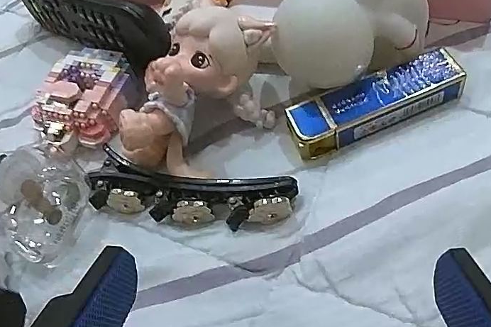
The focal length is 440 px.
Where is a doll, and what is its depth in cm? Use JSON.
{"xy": [188, 79], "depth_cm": 17.1}
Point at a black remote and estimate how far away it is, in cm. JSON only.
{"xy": [91, 15], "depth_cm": 19.8}
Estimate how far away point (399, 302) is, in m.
0.138
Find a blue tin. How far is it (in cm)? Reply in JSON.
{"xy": [376, 103], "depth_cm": 17.5}
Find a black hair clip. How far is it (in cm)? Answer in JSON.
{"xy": [192, 194], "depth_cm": 16.7}
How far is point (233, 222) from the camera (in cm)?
16.1
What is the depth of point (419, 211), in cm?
15.6
